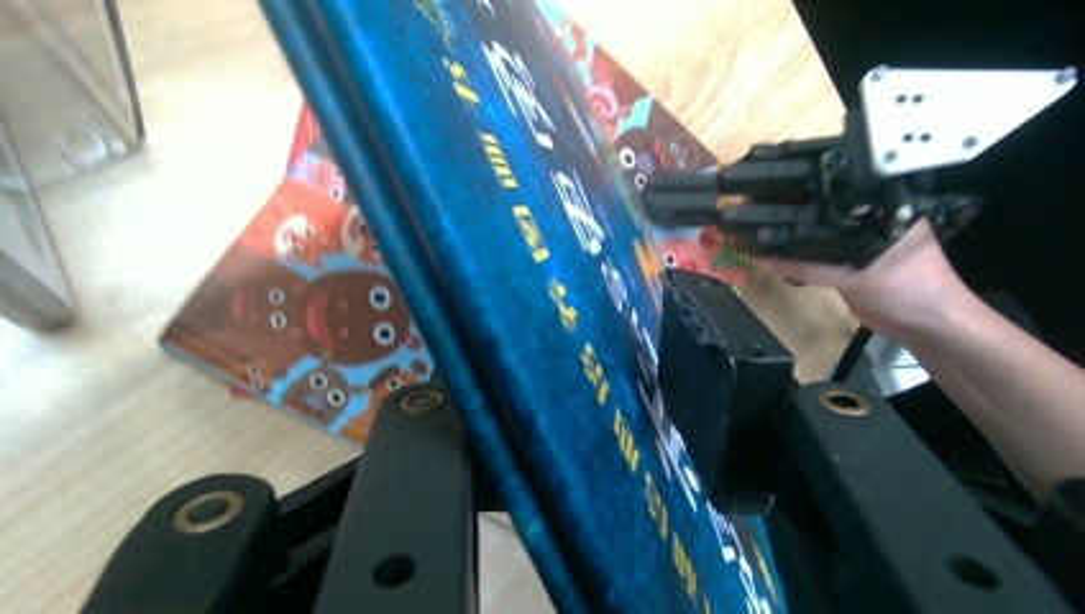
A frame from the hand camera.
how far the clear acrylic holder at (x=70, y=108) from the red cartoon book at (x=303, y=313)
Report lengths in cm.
~11.9 cm
